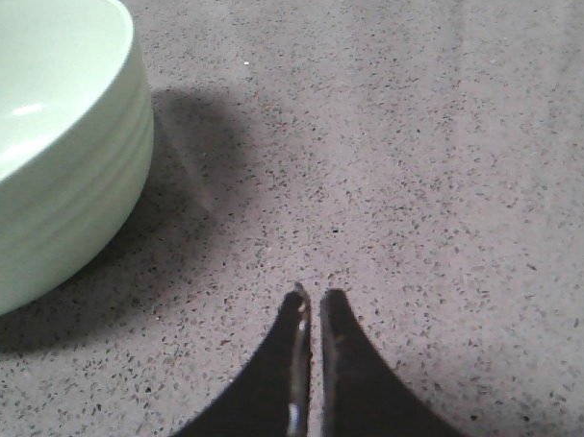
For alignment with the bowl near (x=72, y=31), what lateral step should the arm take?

Left: 13.1 cm.

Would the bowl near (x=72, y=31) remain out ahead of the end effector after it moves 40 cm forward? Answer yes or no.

No.

